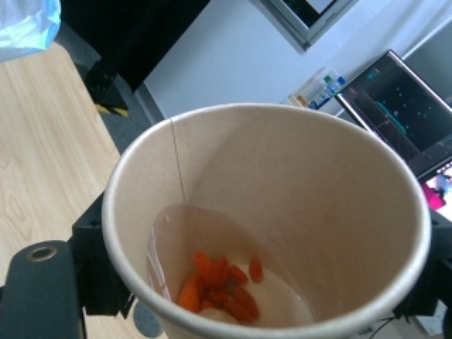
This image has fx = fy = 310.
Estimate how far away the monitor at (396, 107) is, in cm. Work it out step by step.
Real span: about 58.6 cm
Opposite edges: (361, 73), (447, 157)
Apparent span = sqrt((447 - 361)^2 + (157 - 73)^2) = 120 px
Distance from the camera = focal length * real span / apparent span = 310 * 58.6 / 120 = 151.4 cm
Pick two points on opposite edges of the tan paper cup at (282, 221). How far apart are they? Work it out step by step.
Real span: about 7.0 cm
Opposite edges: (103, 221), (428, 221)
Apparent span = 428 - 103 = 325 px
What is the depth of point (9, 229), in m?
0.330
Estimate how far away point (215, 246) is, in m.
0.130
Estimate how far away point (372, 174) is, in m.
0.085
